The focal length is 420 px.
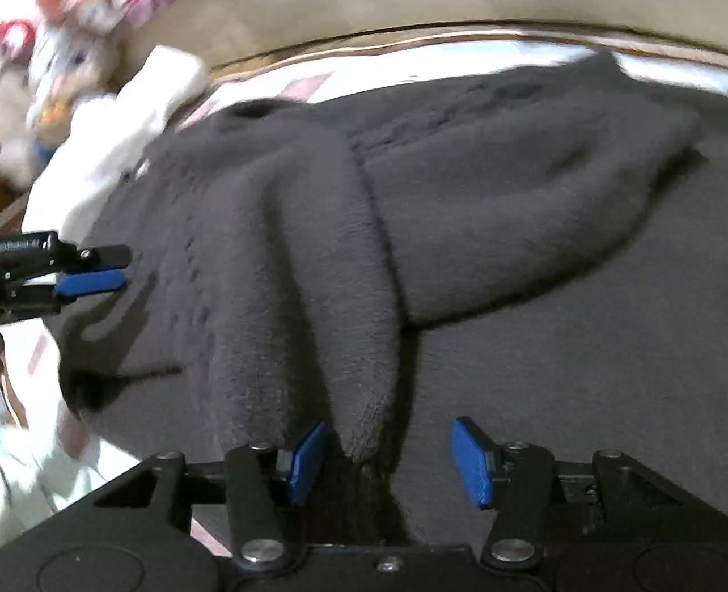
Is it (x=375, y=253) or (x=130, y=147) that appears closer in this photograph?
(x=375, y=253)

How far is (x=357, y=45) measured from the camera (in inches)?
17.98

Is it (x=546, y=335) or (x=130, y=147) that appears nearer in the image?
(x=546, y=335)

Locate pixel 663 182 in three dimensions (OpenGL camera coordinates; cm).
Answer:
(16.1, 6.6, -18.4)

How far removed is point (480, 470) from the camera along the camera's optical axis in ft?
0.310

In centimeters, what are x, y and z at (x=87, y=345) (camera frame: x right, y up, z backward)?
(-20.5, -3.1, -26.4)

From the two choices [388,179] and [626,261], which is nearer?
[626,261]

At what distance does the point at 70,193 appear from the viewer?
1.572 feet

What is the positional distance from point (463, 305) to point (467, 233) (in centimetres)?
3.4

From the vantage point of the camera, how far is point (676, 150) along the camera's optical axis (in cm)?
17.8

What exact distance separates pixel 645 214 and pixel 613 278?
5.0 cm

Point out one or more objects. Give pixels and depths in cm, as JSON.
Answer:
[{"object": "dark grey sweater", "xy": [506, 235], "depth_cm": 18.4}, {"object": "table", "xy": [449, 39], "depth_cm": 37.8}]

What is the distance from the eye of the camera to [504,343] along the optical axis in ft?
0.528

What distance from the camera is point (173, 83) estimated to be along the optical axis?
20.85 inches

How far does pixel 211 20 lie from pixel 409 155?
0.528m

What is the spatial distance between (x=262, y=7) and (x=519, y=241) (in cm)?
50.5

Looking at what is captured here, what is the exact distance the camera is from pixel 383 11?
1.307ft

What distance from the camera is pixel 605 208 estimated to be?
0.174 m
